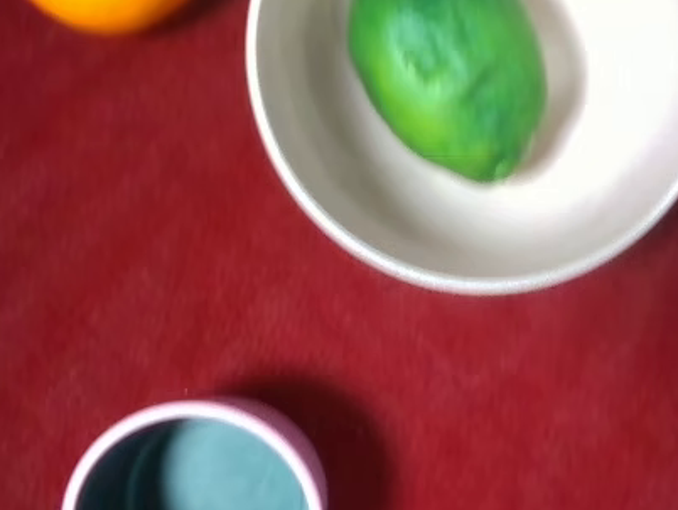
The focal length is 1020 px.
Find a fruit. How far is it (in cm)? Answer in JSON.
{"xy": [444, 61], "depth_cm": 33.1}
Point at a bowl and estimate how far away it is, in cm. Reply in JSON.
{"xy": [626, 164], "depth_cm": 37.0}
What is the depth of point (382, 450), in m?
0.404
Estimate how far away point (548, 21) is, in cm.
38.7
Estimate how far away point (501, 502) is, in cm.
40.5
